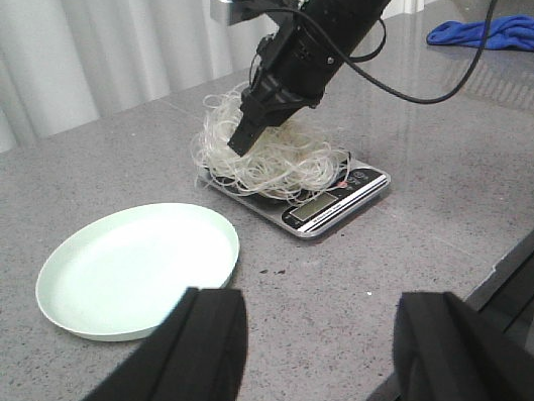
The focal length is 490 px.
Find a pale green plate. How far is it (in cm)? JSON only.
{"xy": [132, 266], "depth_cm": 49.0}
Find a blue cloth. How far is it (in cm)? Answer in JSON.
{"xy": [525, 33], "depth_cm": 94.6}
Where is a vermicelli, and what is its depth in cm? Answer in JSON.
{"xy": [274, 160], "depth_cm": 51.6}
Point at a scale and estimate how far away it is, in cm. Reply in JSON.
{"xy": [333, 202], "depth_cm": 53.0}
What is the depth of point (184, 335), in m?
0.09
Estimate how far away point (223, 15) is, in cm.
42.8
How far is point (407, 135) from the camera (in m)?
0.70
